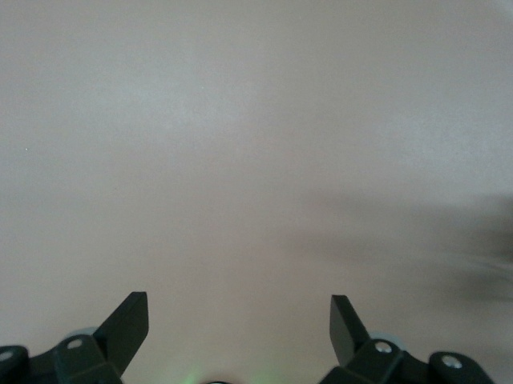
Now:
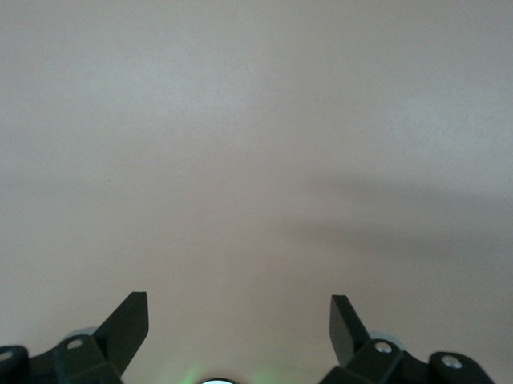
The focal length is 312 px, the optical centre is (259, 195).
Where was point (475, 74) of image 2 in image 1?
[454, 91]
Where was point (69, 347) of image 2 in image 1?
on the gripper
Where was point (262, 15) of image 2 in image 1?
[260, 38]
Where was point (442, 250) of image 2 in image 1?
[429, 254]
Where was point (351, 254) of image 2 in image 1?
[344, 258]
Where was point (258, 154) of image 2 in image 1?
[256, 164]
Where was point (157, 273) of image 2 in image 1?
[160, 277]
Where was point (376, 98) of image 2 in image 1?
[364, 113]
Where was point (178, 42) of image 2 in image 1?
[183, 61]
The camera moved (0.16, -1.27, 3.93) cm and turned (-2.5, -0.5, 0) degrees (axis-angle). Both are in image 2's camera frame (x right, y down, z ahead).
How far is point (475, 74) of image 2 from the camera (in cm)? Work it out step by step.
Match in image 1: (454, 91)
Lens distortion: small
Without the rotation = (454, 91) rotated by (2.5, 0.5, 0) degrees = (461, 75)
Shift in x = 461 - 475 = -14 px
Pixels from centre = 461 - 259 = 202 px
Depth = (focal length * move right - pixels from centre * move ahead) / shift = (312 * 0.16 - 202 * 3.93) / (-14) = (49.92 - 793.86) / (-14) = -743.94 / (-14) = 53.1 cm
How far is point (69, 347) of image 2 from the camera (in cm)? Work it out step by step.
Match in image 1: it moves with the camera, so can't triangulate
Depth: about 10.2 cm
